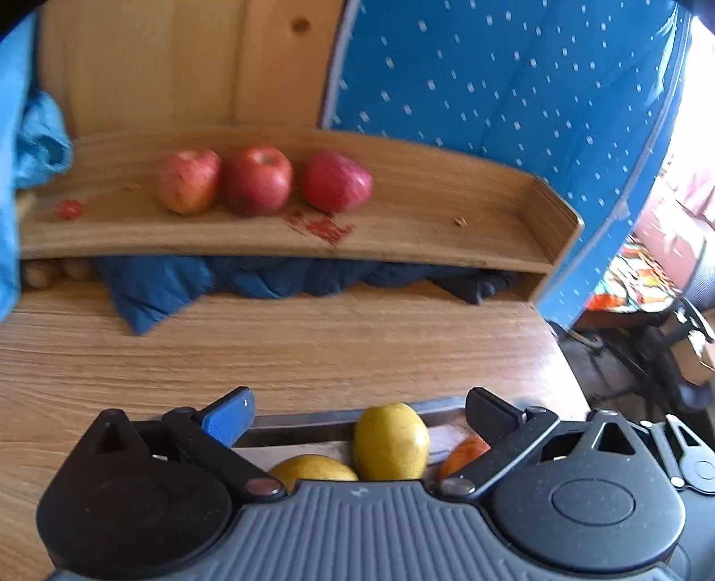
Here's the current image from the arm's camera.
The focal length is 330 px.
Operator: Which lies at the greater depth: point (577,362) or point (473,145)? Use a full sentence.
Robot: For point (577,362) versus point (473,145), the deeper object is point (577,362).
Operator: How far is the pear at (391,443) from where the picture was taken? Use a full sentence.
Robot: The pear at (391,443) has a depth from the camera of 20.2cm.
Operator: Relative to the camera, is point (627,380) nearer than point (406,165)? (yes/no)
Robot: No.
Operator: What is the distance between the camera and point (419,148)? Use a full sentence.
Robot: The estimated depth of point (419,148) from the camera is 33.5cm.
Operator: How far away does point (487,475) sit from the point where this was shot? Use a full sentence.
Robot: The depth of point (487,475) is 6.4cm.
Operator: Guess how far point (513,359) is from the lens. Use a full sentence.
Robot: The distance between the lens and point (513,359) is 33.8cm.
Operator: What is the distance between point (487,475) and the pear at (391,443), measured point to point? Use a full sentence.
Robot: As the crow flies, point (487,475) to the pear at (391,443) is 14.6cm.
